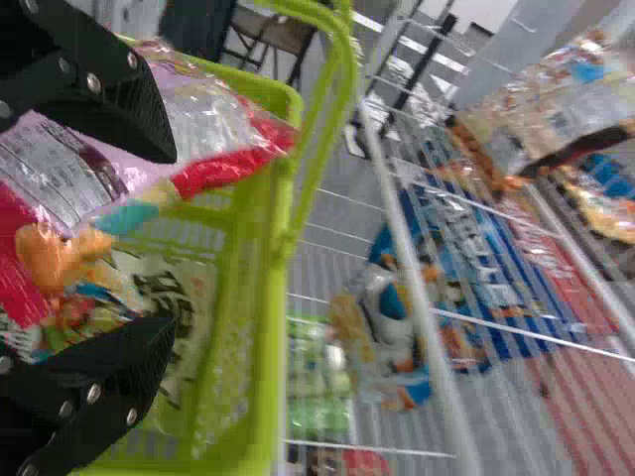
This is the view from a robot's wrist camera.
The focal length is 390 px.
The range from the camera to the spot at pixel column 429, row 349 is 23.3 cm.
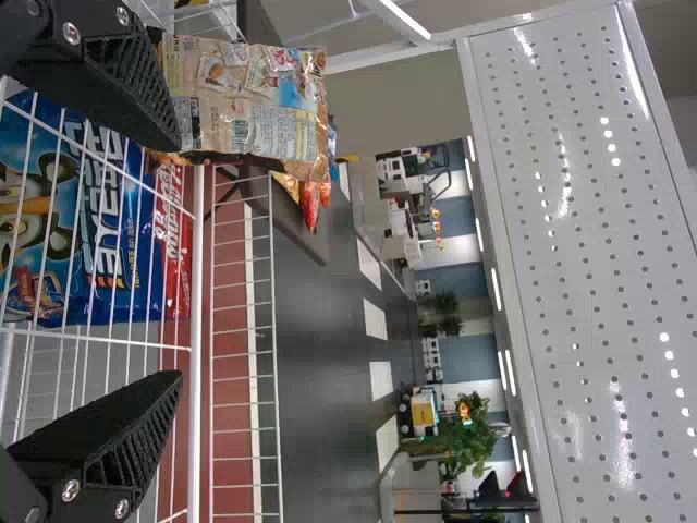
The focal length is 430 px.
The range from the camera to the beige bag located at column 245, row 98 is 46.7 cm.
